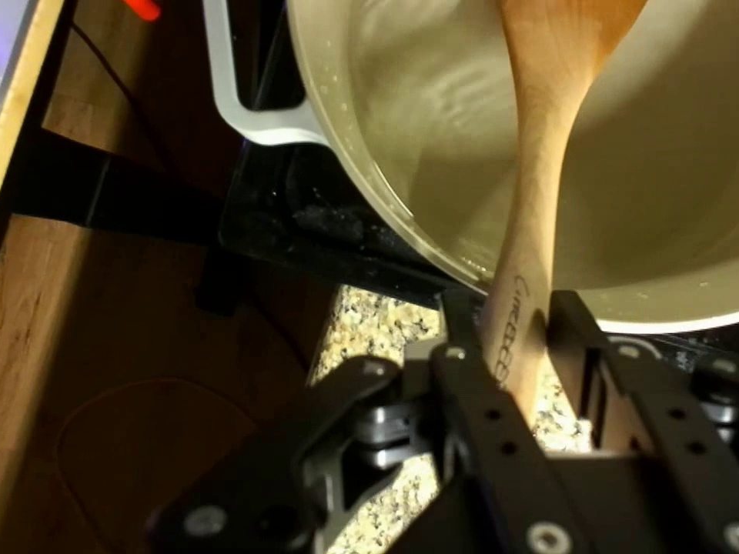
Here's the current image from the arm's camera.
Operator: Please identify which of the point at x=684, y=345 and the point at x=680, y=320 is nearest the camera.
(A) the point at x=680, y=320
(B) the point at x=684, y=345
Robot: A
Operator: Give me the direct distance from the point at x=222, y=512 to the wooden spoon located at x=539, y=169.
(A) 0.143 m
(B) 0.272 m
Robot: A
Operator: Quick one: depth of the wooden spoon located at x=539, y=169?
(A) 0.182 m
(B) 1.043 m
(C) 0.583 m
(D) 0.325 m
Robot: A
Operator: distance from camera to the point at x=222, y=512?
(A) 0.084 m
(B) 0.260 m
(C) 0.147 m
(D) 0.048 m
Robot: A
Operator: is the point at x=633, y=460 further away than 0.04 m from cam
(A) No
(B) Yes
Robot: B
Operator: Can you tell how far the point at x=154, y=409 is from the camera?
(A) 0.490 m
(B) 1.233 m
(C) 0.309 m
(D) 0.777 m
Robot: B
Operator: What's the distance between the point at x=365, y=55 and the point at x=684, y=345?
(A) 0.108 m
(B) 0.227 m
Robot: B
